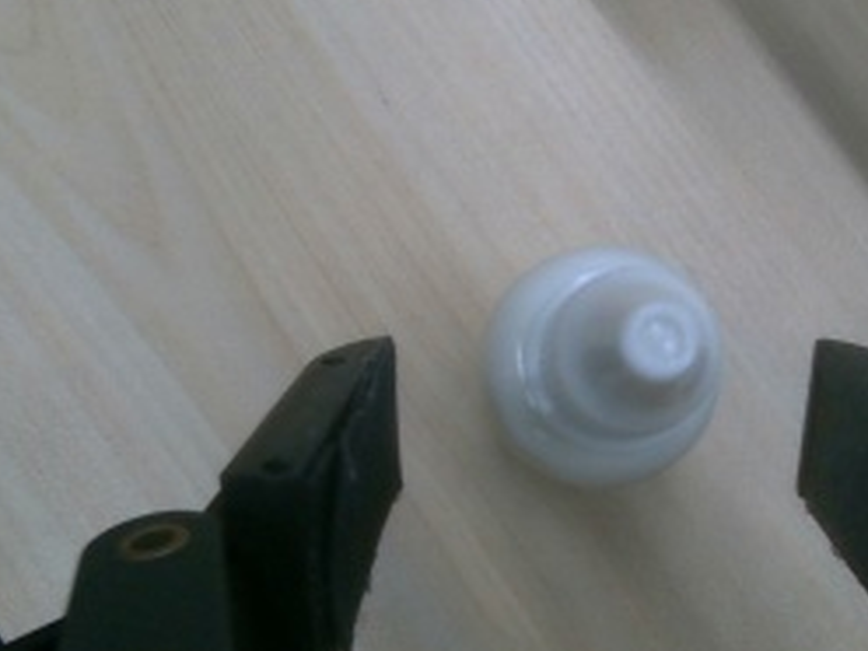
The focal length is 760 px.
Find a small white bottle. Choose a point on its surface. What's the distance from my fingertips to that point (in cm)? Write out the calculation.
Where the fingertips would meet: at (590, 383), depth ≈ 11.2 cm
Small white bottle: at (565, 320), depth ≈ 13.9 cm
Forward = object depth - fingertip depth = 13.9 - 11.2 = 2.7 cm
Right of the fingertips ≈ -0.3 cm
Down from the fingertips ≈ -1.0 cm
Distance = √(forward² + right² + down²) = √(2.7² + (-0.3)² + (-1.0)²) = 2.9 cm
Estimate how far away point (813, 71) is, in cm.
15.2
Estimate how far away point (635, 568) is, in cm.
14.3
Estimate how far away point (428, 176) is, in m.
0.147
